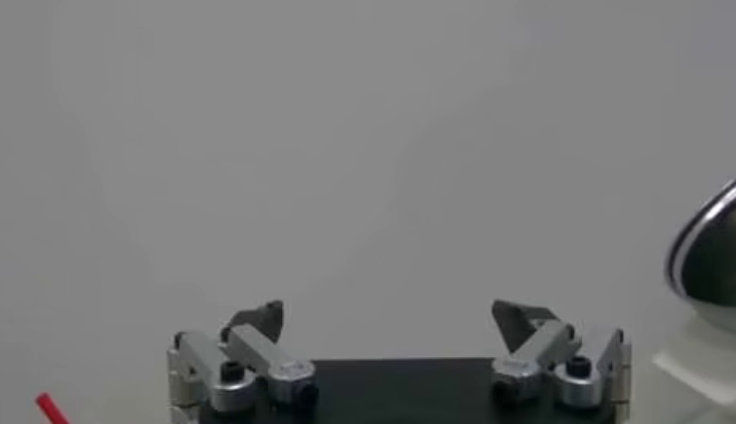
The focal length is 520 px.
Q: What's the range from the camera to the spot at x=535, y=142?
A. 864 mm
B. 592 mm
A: B. 592 mm
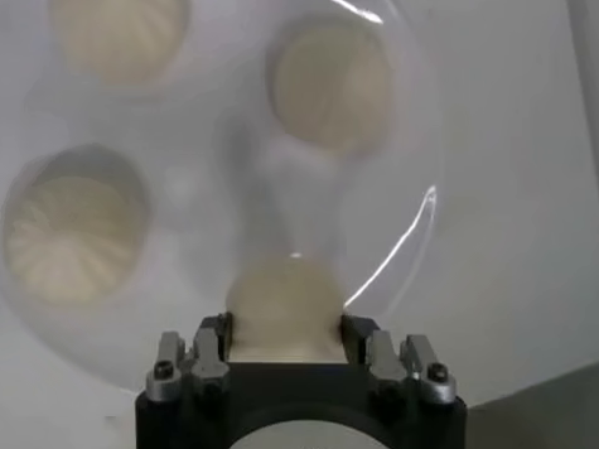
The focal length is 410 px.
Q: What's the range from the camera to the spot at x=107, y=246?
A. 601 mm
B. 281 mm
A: B. 281 mm
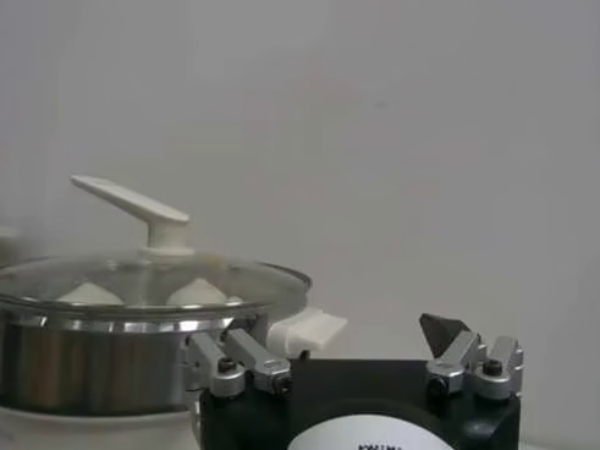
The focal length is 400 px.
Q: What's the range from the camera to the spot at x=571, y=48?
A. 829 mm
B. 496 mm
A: B. 496 mm
